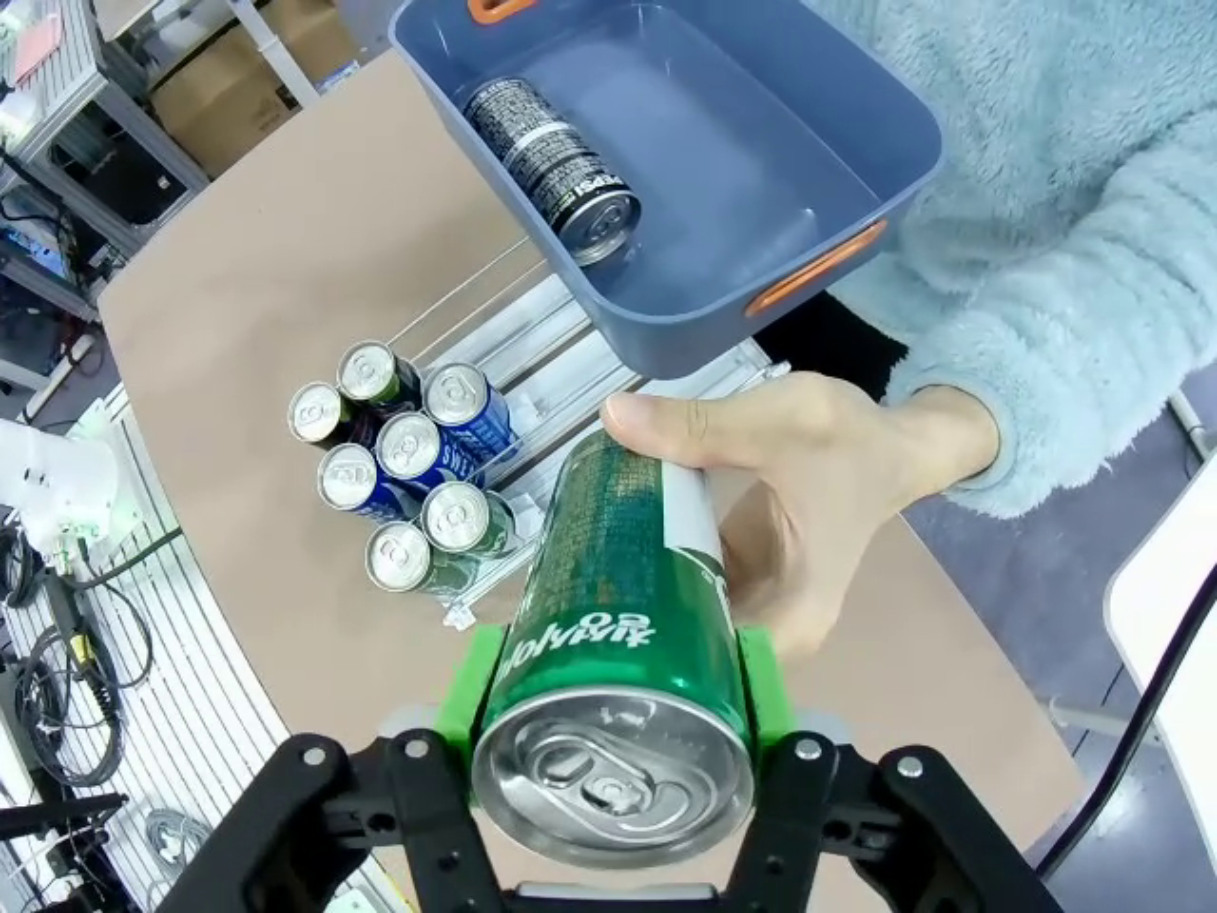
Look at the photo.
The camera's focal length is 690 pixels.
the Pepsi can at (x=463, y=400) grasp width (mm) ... 46
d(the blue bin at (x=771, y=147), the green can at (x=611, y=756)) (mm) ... 381
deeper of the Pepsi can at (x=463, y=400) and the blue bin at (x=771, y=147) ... Pepsi can
